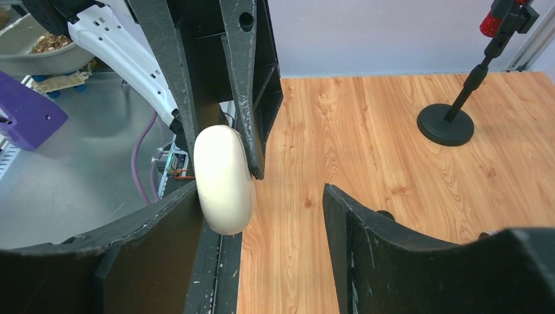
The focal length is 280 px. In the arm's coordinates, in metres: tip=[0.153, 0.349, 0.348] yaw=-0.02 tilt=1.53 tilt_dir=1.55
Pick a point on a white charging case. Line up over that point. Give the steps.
White charging case: at (222, 173)
Where the gripper would land: (276, 303)
Error right in the picture ≈ -0.017 m
Error up in the picture ≈ -0.007 m, after correcting for the viewing angle (in raw pixels, the point is above the landing spot)
Picture right, in the arm's axes = (cos(yaw), sin(yaw)) = (cos(-0.02), sin(-0.02)) = (1.000, -0.020)
Picture up, in the arm's axes = (-sin(yaw), cos(yaw)) = (0.020, 1.000)
Move = error right × picture right + error up × picture up = -0.017 × (1.000, -0.020) + (-0.007) × (0.020, 1.000) = (-0.017, -0.007) m
Target = tip + move = (0.153, 0.349) + (-0.017, -0.007) = (0.136, 0.342) m
Length of the move = √((-0.017)² + (-0.007)²) = 0.018 m
Lined up already (within 0.02 m)? 0.018 < 0.02, so yes
